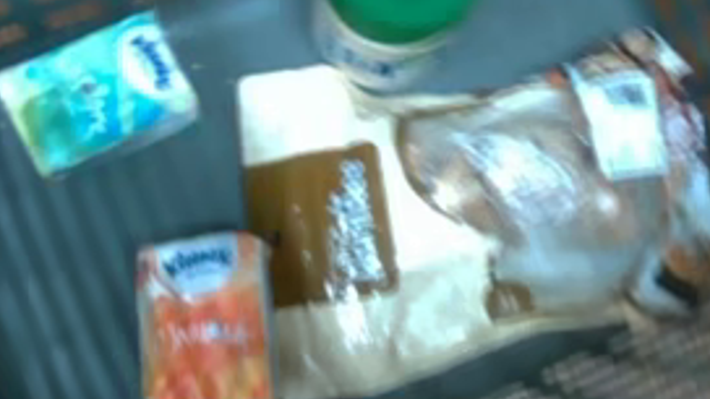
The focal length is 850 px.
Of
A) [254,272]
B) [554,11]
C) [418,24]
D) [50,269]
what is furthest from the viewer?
[554,11]

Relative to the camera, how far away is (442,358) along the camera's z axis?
1.265ft

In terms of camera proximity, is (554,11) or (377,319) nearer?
(377,319)

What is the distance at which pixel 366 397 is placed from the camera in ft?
1.28

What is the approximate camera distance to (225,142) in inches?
16.26

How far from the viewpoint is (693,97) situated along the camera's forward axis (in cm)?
41.4

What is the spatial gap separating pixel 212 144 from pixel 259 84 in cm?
3.6

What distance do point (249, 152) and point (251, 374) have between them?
0.342 feet

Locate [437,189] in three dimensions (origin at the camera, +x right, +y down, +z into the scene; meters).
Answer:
(0.038, -0.005, 0.384)

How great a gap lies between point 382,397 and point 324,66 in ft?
0.52

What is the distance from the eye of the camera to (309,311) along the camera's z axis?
1.270ft

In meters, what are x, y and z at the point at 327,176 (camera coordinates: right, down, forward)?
(-0.011, -0.010, 0.387)

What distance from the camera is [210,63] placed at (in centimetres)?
41.9

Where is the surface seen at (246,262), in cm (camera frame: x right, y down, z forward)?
(-4.6, 2.7, 37.3)

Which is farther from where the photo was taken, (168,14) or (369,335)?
(168,14)

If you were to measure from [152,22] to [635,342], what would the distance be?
0.26 metres

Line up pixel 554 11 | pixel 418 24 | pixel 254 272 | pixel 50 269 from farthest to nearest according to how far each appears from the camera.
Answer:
pixel 554 11
pixel 50 269
pixel 254 272
pixel 418 24

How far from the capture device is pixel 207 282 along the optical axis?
371mm

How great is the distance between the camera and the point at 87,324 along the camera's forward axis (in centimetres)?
39.3

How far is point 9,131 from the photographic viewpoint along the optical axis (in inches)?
15.96

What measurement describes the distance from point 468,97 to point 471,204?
0.06m

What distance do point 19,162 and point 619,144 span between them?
11.00 inches
